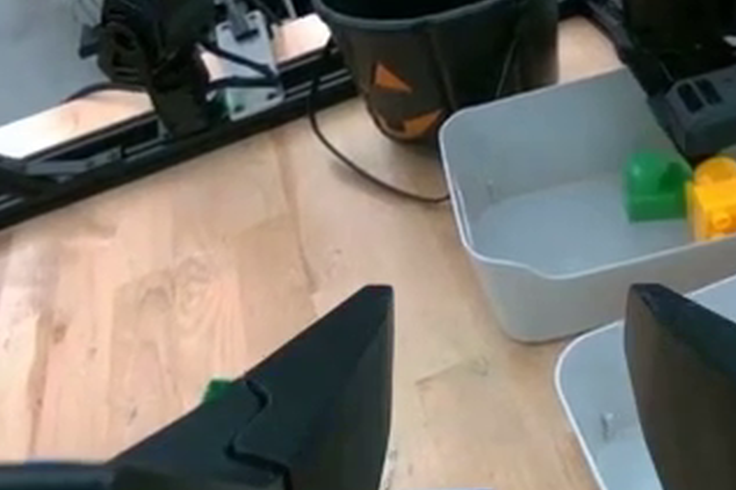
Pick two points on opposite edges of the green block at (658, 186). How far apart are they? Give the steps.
True span ≈ 4.3 cm
Edge pixels: (658, 152), (658, 219)
Apparent span = 219 − 152 = 67 px
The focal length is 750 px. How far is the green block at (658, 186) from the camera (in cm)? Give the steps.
Depth = focal length × true span ÷ apparent span = 750 × 4.3 ÷ 67 = 48.1 cm
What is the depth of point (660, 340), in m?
0.090
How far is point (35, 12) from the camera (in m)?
3.117
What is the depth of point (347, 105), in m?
0.660
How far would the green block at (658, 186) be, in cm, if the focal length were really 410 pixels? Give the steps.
Depth = focal length × true span ÷ apparent span = 410 × 4.3 ÷ 67 = 26.3 cm
